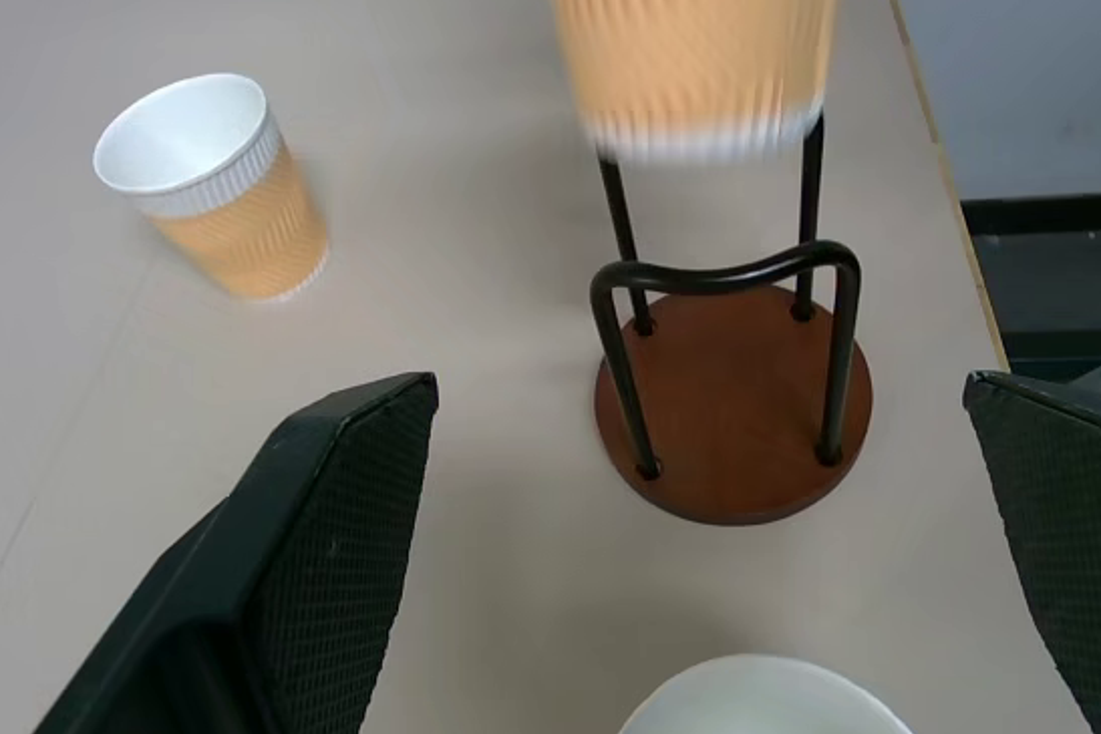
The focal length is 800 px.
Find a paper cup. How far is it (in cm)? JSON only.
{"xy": [210, 196], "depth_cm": 31.7}
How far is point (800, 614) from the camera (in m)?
0.26
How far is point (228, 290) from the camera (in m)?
0.38
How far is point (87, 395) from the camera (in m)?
0.36
